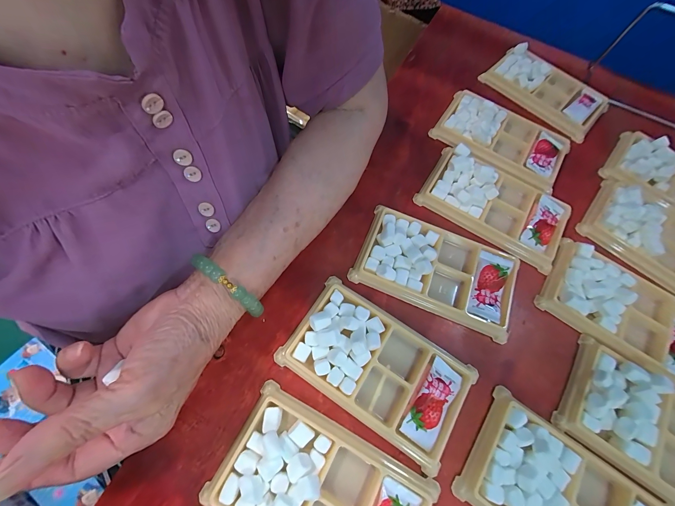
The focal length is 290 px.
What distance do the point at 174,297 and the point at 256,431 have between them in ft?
0.353

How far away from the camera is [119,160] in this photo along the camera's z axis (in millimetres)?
180

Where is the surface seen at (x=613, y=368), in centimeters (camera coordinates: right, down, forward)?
(21.9, 9.2, 22.7)

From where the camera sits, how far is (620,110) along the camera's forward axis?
36.2 centimetres

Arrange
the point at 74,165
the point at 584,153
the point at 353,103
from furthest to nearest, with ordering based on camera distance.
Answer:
the point at 584,153
the point at 353,103
the point at 74,165

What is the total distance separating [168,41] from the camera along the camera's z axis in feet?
0.531

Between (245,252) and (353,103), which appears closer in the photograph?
(245,252)

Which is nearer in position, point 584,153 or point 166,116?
point 166,116

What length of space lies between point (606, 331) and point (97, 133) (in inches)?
15.30

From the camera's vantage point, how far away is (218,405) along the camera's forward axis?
0.208 m

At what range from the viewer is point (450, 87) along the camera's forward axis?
0.348 metres

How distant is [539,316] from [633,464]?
0.110 m

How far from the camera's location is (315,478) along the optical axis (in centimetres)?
18.3

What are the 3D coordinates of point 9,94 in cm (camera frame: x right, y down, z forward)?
(-14.7, -7.1, 12.8)

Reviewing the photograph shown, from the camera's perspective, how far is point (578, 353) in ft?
0.776

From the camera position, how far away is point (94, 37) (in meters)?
0.141

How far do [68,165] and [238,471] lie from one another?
216 mm

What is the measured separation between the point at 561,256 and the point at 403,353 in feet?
0.581

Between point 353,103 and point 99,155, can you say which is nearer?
point 99,155

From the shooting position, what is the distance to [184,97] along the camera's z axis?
0.186 meters

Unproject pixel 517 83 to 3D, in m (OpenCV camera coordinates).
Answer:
(0.207, -0.195, 0.331)

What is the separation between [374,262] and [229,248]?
118mm

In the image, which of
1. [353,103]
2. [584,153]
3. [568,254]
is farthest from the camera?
[584,153]
